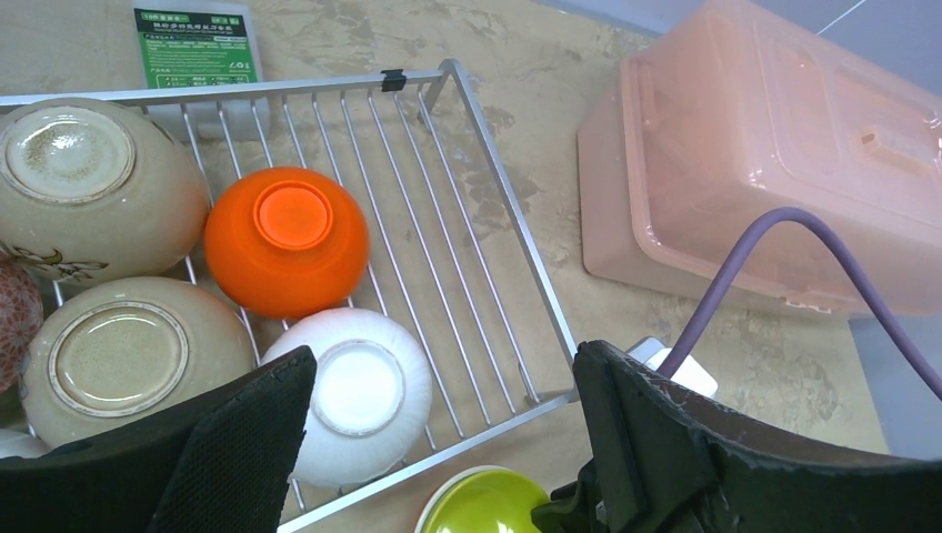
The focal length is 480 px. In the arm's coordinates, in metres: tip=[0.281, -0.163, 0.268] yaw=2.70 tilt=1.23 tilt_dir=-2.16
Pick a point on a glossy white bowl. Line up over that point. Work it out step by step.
Glossy white bowl: at (371, 396)
Spot straight below the gripper: (364, 398)
Offset right in the image ~ 0.005 m
Offset up in the image ~ 0.001 m
Image right, in the arm's axes = (cos(yaw), sin(yaw)) = (cos(2.70), sin(2.70)) = (-0.904, 0.427)
Image up, in the arm's axes = (-sin(yaw), cos(yaw)) = (-0.427, -0.904)
Move = offset right * image right + offset up * image up = 0.005 * (-0.904, 0.427) + 0.001 * (-0.427, -0.904) = (-0.005, 0.001) m
Target = tip + move = (0.281, -0.163) + (-0.005, 0.001) = (0.276, -0.162) m
Length of the move = sqrt((-0.005)**2 + 0.001**2) = 0.005 m
Already lined up (within 0.02 m)? 0.005 < 0.02, so yes
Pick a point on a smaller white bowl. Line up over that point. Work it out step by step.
Smaller white bowl: at (24, 446)
Spot straight below the gripper: (364, 398)
Offset right in the image ~ -0.159 m
Offset up in the image ~ -0.027 m
Image right, in the arm's axes = (cos(yaw), sin(yaw)) = (cos(2.70), sin(2.70)) = (-0.904, 0.427)
Image up, in the arm's axes = (-sin(yaw), cos(yaw)) = (-0.427, -0.904)
Move = offset right * image right + offset up * image up = -0.159 * (-0.904, 0.427) + (-0.027) * (-0.427, -0.904) = (0.155, -0.043) m
Target = tip + move = (0.281, -0.163) + (0.155, -0.043) = (0.436, -0.206) m
Length of the move = sqrt(0.155**2 + (-0.043)**2) = 0.161 m
Already lined up (within 0.02 m)? 0.161 >= 0.02, so no
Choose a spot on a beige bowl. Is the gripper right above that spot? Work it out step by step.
Beige bowl: at (102, 185)
Spot straight below the gripper: (364, 398)
Offset right in the image ~ -0.149 m
Offset up in the image ~ 0.103 m
Image right, in the arm's axes = (cos(yaw), sin(yaw)) = (cos(2.70), sin(2.70)) = (-0.904, 0.427)
Image up, in the arm's axes = (-sin(yaw), cos(yaw)) = (-0.427, -0.904)
Move = offset right * image right + offset up * image up = -0.149 * (-0.904, 0.427) + 0.103 * (-0.427, -0.904) = (0.091, -0.157) m
Target = tip + move = (0.281, -0.163) + (0.091, -0.157) = (0.372, -0.320) m
Length of the move = sqrt(0.091**2 + (-0.157)**2) = 0.181 m
Lined up (within 0.02 m)? 0.181 >= 0.02, so no
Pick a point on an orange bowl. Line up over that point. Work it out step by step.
Orange bowl: at (286, 224)
Spot straight below the gripper: (364, 398)
Offset right in the image ~ -0.056 m
Offset up in the image ~ 0.102 m
Image right, in the arm's axes = (cos(yaw), sin(yaw)) = (cos(2.70), sin(2.70)) = (-0.904, 0.427)
Image up, in the arm's axes = (-sin(yaw), cos(yaw)) = (-0.427, -0.904)
Move = offset right * image right + offset up * image up = -0.056 * (-0.904, 0.427) + 0.102 * (-0.427, -0.904) = (0.007, -0.116) m
Target = tip + move = (0.281, -0.163) + (0.007, -0.116) = (0.288, -0.279) m
Length of the move = sqrt(0.007**2 + (-0.116)**2) = 0.116 m
Already lined up (within 0.02 m)? 0.116 >= 0.02, so no
